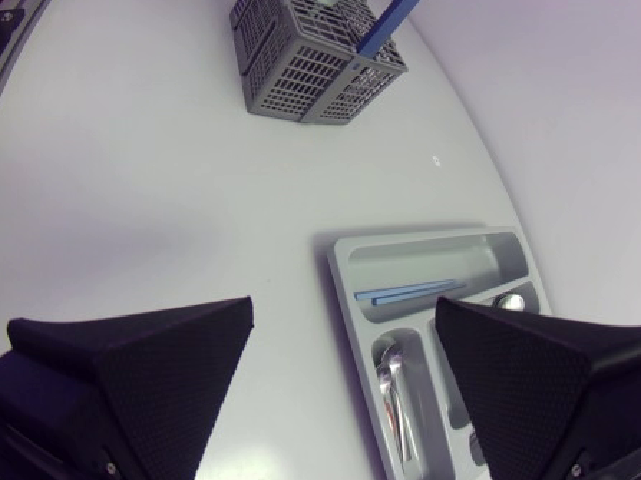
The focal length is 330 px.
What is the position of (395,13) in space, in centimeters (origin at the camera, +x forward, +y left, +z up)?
(23.3, -6.3, 20.1)

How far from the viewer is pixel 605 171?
0.458 metres

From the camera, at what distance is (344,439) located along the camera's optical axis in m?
0.250

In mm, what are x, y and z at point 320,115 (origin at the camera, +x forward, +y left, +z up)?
(366, 2, 147)

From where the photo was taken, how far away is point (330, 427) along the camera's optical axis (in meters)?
0.249

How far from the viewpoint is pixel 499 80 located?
628mm

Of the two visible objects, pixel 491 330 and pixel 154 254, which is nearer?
pixel 491 330

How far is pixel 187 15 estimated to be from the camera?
33.7 centimetres

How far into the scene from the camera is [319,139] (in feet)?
1.232

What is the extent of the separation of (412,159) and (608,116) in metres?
0.460

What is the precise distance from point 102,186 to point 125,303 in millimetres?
96

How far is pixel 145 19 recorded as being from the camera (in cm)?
29.8

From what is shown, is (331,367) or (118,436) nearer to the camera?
(118,436)

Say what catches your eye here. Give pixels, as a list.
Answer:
- organizer (436, 252)

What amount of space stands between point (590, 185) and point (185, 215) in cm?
70.9

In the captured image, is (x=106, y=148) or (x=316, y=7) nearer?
(x=106, y=148)

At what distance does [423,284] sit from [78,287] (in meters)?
0.349

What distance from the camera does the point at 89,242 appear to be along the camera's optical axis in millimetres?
203
